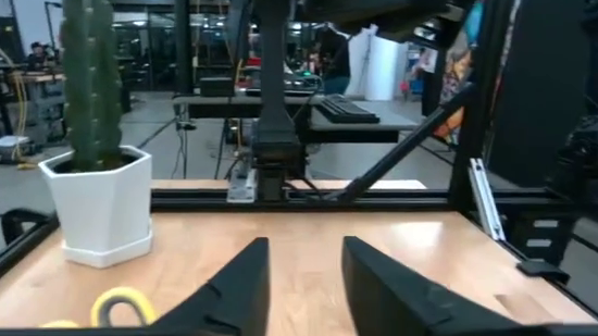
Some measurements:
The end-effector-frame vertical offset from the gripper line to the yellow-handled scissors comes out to 2.6 inches down.
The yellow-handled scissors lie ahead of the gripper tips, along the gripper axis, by 2.5 inches.
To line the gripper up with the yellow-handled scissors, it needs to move 3.5 inches left.
